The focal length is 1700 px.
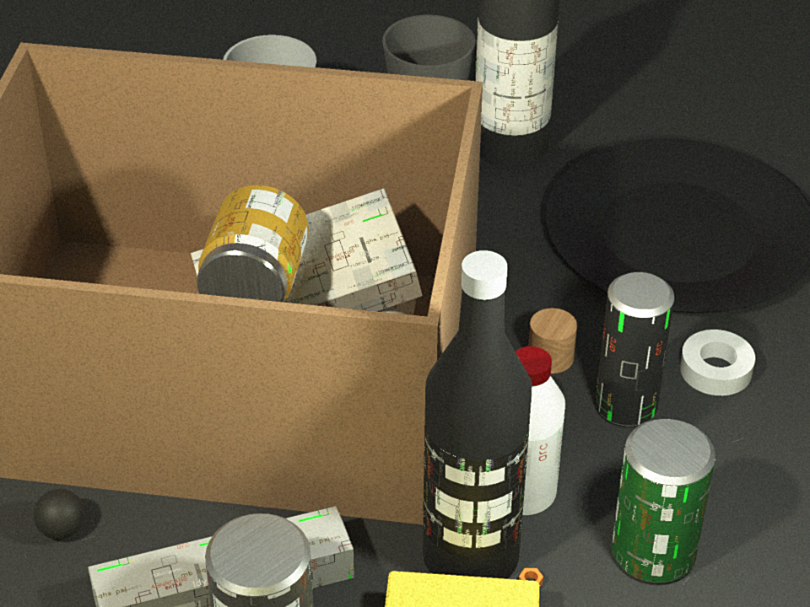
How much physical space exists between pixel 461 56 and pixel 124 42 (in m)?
0.392

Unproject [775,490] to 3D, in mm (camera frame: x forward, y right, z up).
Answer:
(1380, 302, -152)

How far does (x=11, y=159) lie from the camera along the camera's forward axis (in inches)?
56.72

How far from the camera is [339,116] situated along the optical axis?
1.455m

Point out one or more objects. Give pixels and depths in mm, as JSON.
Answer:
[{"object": "jar", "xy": [254, 245], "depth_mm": 1320}]

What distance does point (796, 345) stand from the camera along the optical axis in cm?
150.4

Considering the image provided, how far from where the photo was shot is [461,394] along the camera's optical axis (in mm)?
1172

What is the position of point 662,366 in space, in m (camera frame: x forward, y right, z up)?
(1.397, 0.212, -0.052)

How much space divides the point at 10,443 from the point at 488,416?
0.416 m

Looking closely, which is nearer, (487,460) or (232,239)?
(487,460)

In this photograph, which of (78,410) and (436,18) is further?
(436,18)

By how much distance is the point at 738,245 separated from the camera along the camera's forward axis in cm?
159.7

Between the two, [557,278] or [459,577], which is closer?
[459,577]

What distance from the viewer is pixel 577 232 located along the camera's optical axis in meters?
1.599

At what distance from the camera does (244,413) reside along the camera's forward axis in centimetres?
129.2

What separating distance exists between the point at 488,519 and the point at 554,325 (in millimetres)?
266

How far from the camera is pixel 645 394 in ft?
4.601

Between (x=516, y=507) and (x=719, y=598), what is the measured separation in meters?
0.179
